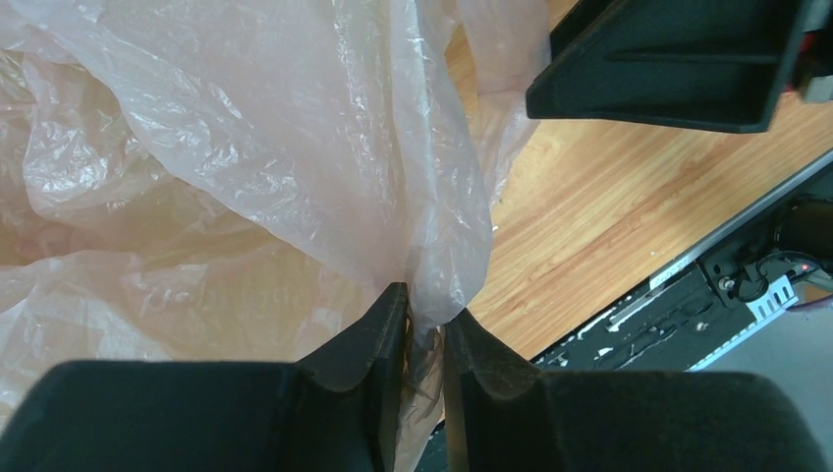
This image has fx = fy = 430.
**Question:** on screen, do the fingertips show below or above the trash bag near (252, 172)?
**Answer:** below

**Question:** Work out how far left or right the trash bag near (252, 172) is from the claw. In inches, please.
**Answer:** 3.2 inches left

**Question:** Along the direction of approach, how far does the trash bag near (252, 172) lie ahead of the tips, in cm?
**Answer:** 6.9 centimetres

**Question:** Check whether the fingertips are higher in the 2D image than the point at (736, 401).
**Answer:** yes

